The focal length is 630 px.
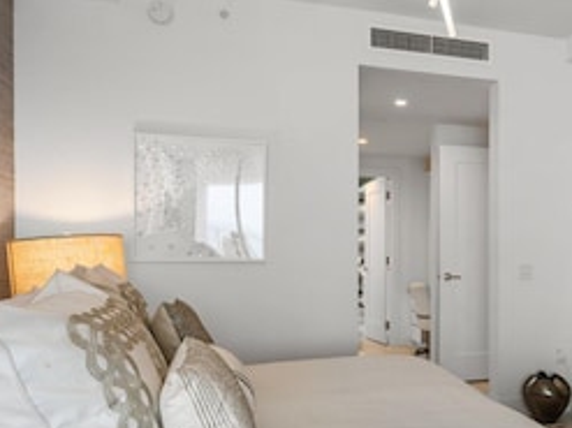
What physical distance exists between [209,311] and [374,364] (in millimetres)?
1477

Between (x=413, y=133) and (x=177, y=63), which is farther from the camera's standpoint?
(x=413, y=133)

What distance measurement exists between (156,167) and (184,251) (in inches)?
19.2

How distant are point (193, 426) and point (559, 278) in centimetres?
353

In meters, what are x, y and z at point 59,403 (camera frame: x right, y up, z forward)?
(-0.37, -0.33, 1.21)

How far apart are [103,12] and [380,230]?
4835 millimetres

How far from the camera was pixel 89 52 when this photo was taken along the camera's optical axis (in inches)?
154

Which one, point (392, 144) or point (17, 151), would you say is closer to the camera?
point (17, 151)

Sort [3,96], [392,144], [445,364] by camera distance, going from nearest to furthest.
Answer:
[3,96], [445,364], [392,144]

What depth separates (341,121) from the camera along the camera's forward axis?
401 cm

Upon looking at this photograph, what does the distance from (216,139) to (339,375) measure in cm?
188

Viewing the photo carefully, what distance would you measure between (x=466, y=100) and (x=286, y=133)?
1.80 meters

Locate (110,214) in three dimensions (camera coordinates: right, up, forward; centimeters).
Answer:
(-89, -2, 387)

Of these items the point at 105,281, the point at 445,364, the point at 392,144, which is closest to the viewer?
the point at 105,281

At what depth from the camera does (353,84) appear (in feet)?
13.2

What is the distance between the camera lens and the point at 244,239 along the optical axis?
392 cm

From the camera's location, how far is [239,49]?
4.00 metres

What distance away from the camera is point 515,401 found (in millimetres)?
4099

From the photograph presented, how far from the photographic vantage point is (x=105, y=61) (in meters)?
3.92

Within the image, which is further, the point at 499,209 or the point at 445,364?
the point at 445,364

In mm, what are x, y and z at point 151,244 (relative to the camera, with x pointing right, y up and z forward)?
(-690, -186, 3874)

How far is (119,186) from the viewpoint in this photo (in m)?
3.88

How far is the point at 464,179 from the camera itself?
5.81 meters
